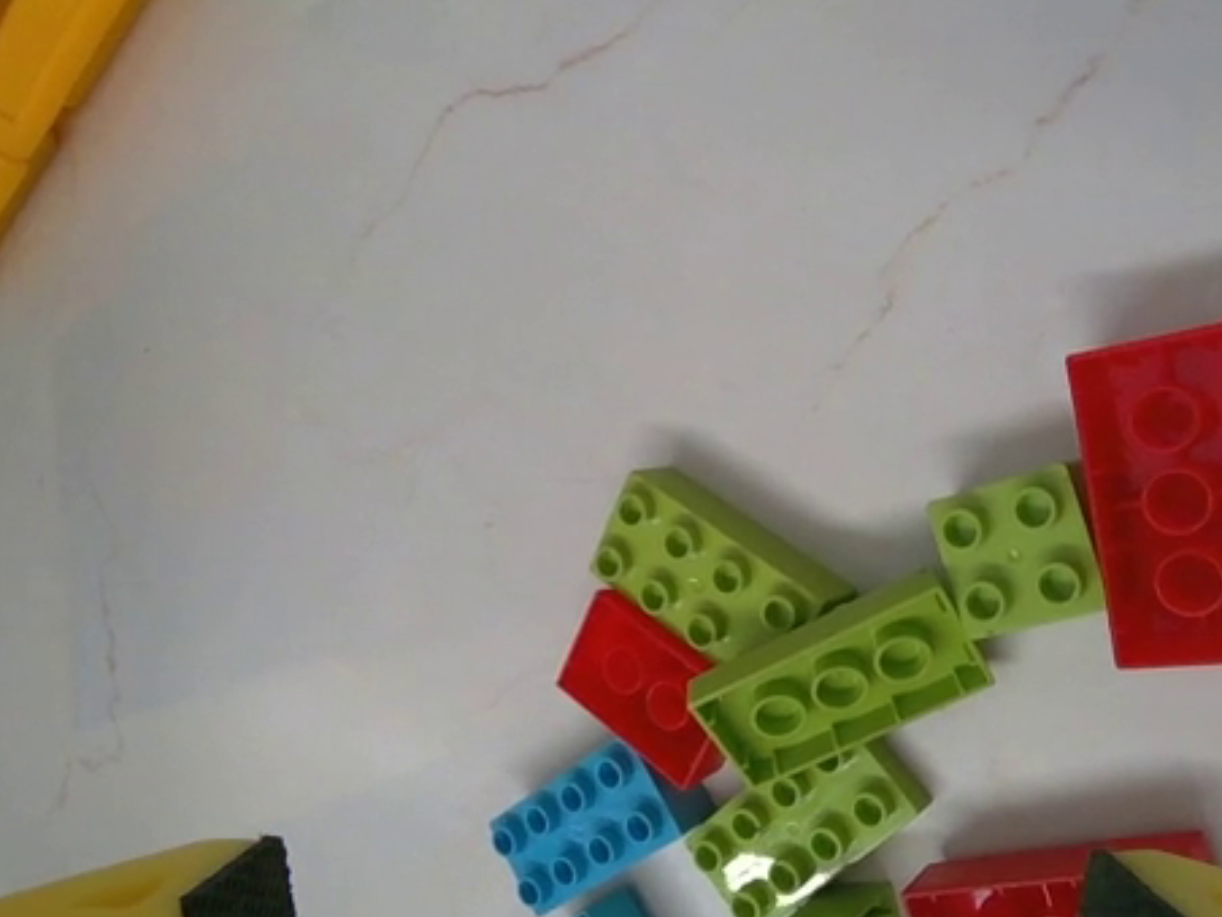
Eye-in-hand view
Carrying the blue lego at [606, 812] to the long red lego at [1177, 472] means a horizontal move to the right in the frame.
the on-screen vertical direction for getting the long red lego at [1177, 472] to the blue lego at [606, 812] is down
